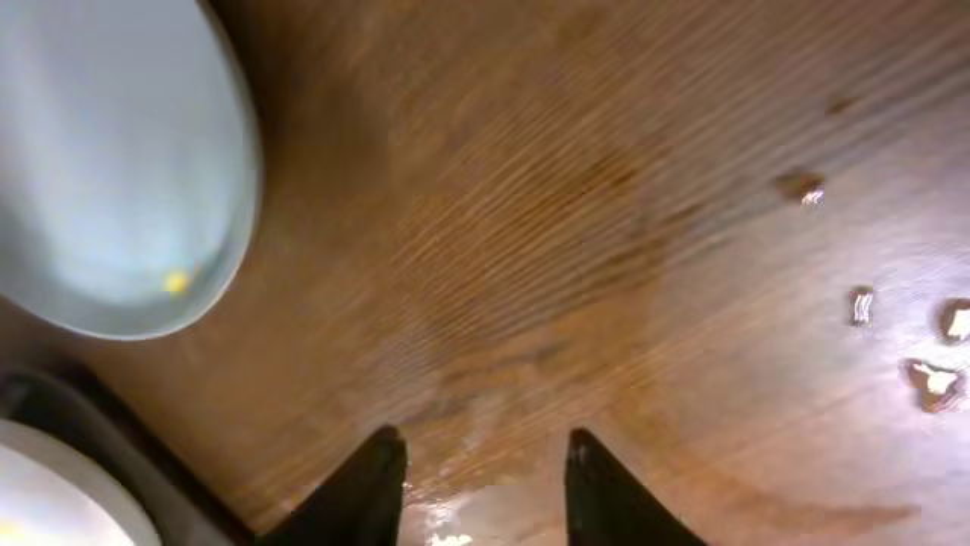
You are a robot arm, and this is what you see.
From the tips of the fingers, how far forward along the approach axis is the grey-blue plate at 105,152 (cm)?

15.0

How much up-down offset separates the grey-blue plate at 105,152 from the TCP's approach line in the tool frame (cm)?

up by 2.8

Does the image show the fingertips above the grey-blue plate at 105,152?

no

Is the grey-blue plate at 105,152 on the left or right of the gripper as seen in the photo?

left

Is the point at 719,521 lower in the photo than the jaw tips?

yes

